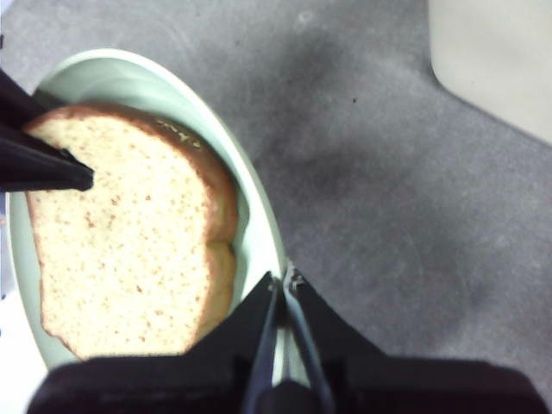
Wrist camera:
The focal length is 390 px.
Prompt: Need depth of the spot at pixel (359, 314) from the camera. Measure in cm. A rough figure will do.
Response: 27 cm.

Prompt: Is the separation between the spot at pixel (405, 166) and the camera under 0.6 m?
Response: Yes.

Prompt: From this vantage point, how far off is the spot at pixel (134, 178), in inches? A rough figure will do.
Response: 6 in.

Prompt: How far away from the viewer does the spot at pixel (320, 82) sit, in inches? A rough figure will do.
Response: 13 in.

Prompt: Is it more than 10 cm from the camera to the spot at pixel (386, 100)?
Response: Yes.

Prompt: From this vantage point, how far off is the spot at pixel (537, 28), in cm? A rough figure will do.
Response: 18 cm.

